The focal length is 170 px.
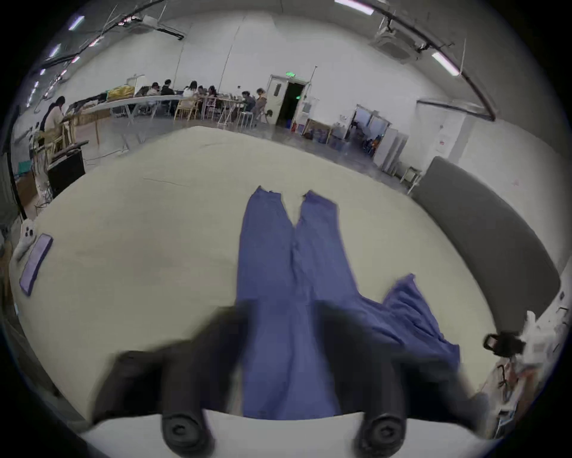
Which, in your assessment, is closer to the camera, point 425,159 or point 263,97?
point 263,97

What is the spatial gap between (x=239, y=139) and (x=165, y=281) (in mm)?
993

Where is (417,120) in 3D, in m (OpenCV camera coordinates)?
(5.890, -4.929, 4.991)

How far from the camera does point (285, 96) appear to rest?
5420 millimetres

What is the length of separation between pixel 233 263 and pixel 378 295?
1.015ft

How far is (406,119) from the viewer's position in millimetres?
5121

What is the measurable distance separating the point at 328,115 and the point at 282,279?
23.941ft

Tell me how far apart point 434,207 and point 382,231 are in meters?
0.99

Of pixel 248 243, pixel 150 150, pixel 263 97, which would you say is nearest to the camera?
pixel 248 243

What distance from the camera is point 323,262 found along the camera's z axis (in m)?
0.33

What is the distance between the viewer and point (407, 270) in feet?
1.39

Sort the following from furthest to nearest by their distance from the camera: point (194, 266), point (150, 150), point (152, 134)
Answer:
point (152, 134)
point (150, 150)
point (194, 266)

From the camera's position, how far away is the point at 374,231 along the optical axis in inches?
21.03

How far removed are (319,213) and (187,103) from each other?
5.28 m

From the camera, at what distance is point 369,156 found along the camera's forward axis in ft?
23.53

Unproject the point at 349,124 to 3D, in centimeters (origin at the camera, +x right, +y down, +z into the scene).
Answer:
(256.4, -430.1, 572.8)

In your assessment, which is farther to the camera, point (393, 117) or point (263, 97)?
point (393, 117)

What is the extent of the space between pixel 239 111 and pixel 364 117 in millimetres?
5328

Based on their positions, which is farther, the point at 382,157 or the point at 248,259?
the point at 382,157

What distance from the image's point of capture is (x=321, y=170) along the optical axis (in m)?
0.90

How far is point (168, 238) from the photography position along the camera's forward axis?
0.27 meters

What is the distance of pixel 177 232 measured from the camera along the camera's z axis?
29.2 centimetres

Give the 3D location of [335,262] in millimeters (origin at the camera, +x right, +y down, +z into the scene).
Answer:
(103, 68, 339)
